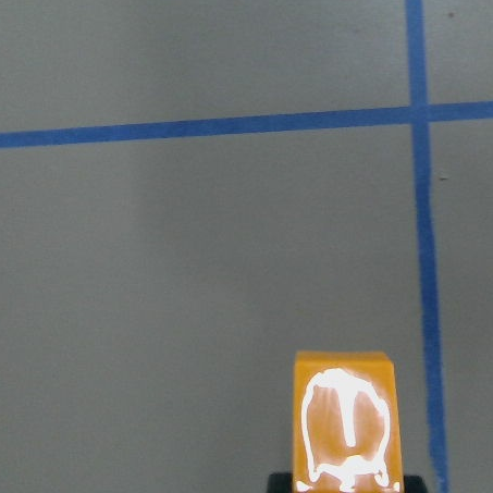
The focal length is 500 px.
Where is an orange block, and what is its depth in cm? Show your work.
Location: (345, 405)
Edges: (294, 422), (397, 422)
Apparent size = 397 - 294 = 103 px
Physical size ≈ 3.1 cm
Depth = focal length * physical size / apparent size = 500 * 3.1 / 103 = 15.0 cm
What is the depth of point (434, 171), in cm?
29.0
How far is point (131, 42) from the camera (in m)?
0.31
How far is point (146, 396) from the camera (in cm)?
30.2
